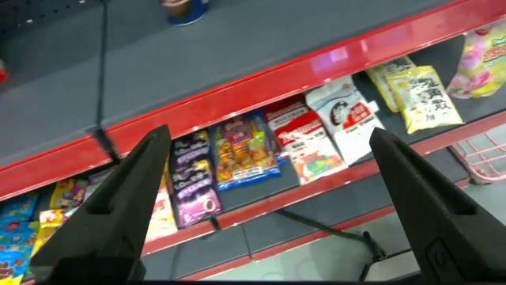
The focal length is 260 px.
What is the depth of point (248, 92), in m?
0.301
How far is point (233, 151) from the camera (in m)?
0.682
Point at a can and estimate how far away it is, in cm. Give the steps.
Position in the image: (190, 13)
Opposite edges: (168, 13), (204, 13)
Size in the image = 204 - 168 = 36 px
Physical size ≈ 5.0 cm
Distance = focal length × physical size / size in the image = 260 × 5.0 / 36 = 36.1 cm
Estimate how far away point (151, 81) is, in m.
0.321
